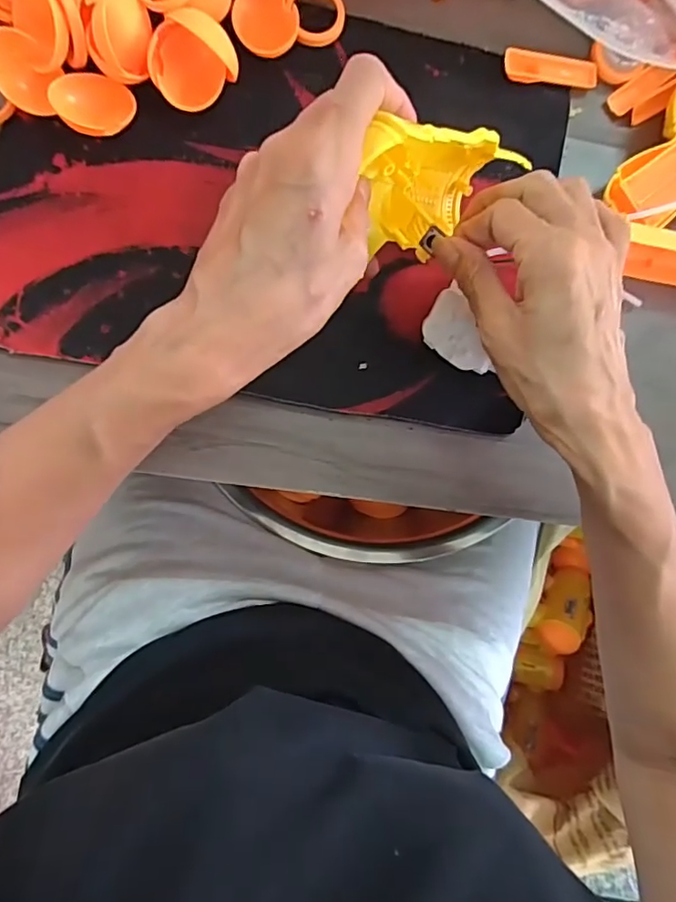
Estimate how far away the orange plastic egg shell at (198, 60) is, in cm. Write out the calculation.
Edge pixels: (192, 7), (192, 113)
Physical size ≈ 5.8 cm
Size in pixels = 113 - 7 = 106 px
Focal length ≈ 570 px
Distance = focal length · physical size / size in pixels = 570 · 5.8 / 106 = 31.2 cm
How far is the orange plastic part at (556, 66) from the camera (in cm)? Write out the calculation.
Edge pixels: (503, 63), (597, 77)
Physical size ≈ 5.8 cm
Size in pixels = √((597 - 503)² + (77 - 63)²) = 95 px
Distance = focal length · physical size / size in pixels = 570 · 5.8 / 95 = 34.8 cm
